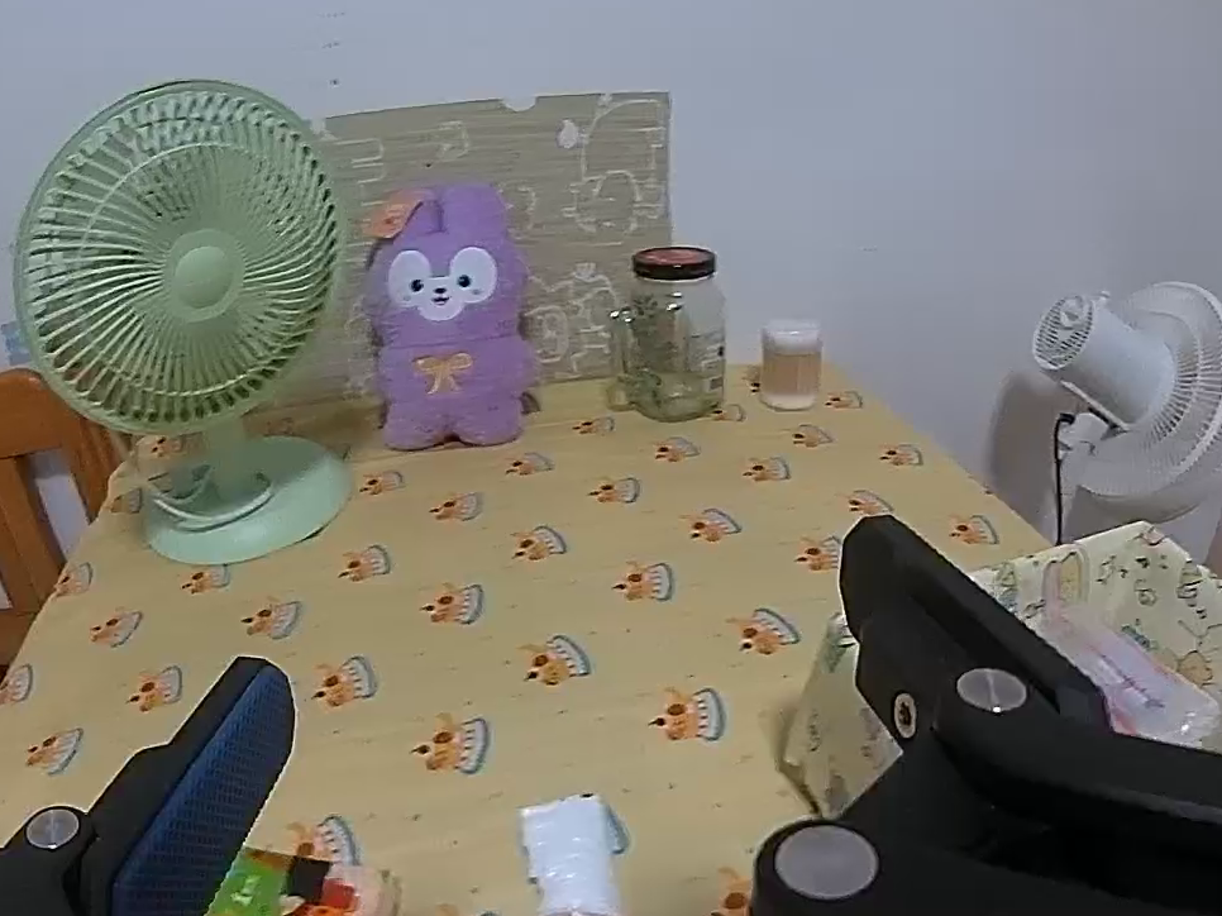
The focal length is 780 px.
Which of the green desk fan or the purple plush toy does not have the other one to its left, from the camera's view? The green desk fan
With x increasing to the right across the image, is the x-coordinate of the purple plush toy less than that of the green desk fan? No
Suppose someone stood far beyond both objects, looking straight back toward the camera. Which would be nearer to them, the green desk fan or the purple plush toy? The purple plush toy
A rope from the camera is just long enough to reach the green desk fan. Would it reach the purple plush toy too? No
